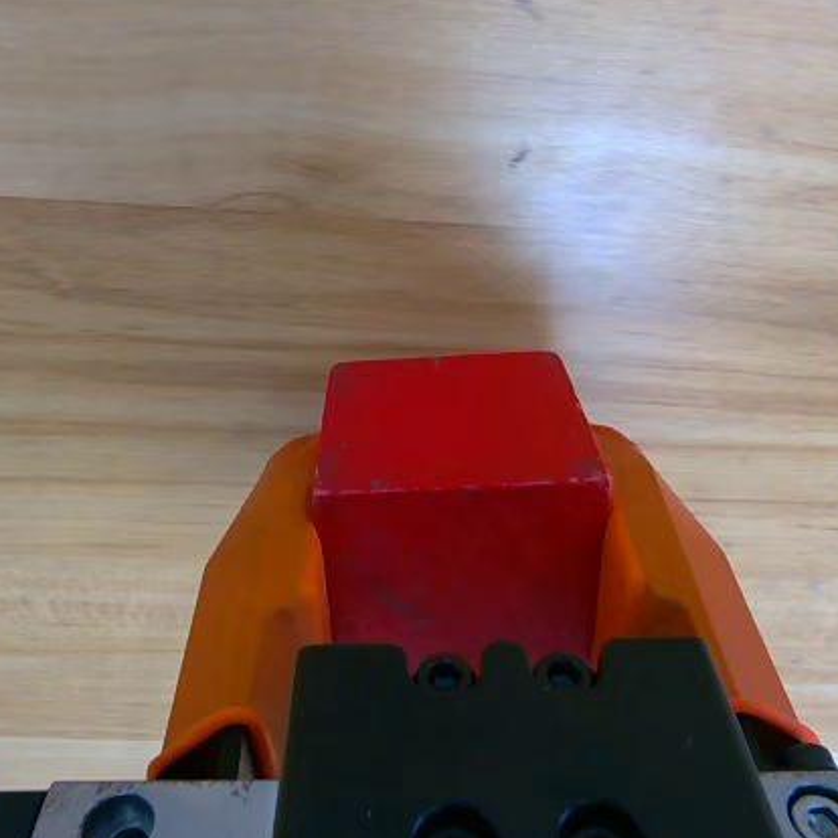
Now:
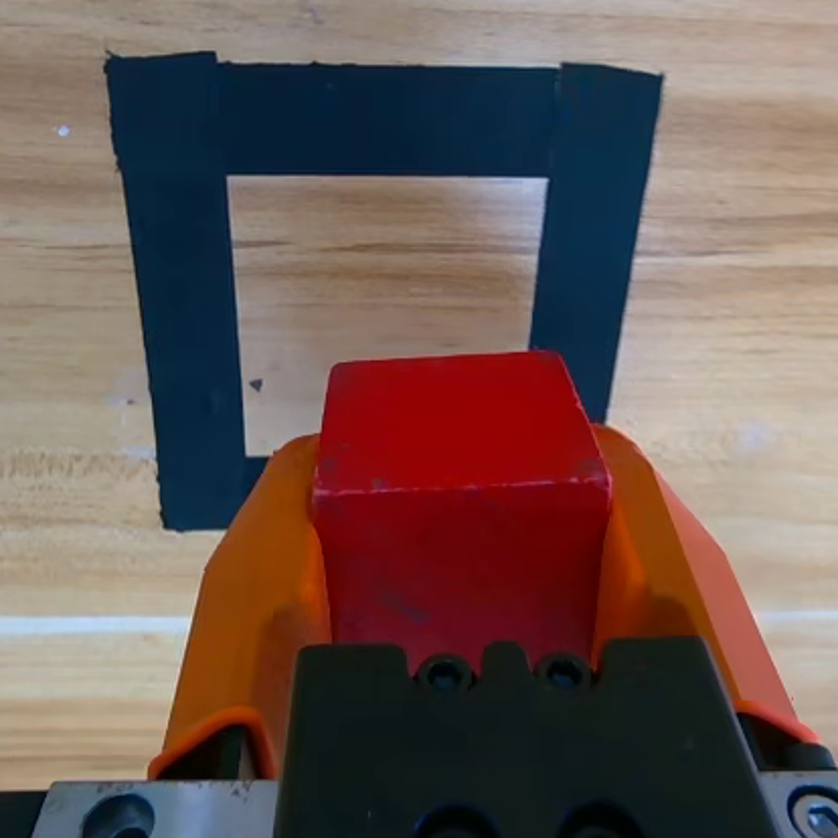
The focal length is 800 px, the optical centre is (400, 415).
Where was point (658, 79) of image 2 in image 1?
out of view
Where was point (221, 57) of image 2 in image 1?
out of view
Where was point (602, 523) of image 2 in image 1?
on the gripper
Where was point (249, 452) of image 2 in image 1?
out of view
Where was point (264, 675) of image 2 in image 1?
on the gripper
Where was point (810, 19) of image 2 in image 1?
out of view
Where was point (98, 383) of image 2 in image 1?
out of view
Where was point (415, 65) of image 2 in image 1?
out of view
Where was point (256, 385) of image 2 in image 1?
out of view
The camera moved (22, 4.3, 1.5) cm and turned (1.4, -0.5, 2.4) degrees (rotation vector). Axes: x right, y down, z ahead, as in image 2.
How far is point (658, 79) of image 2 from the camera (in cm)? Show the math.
Match in image 1: out of view, so can't triangulate
Depth by eye ≈ 14.8 cm
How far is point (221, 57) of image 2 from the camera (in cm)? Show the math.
Match in image 1: out of view, so can't triangulate
Depth by eye ≈ 14.3 cm
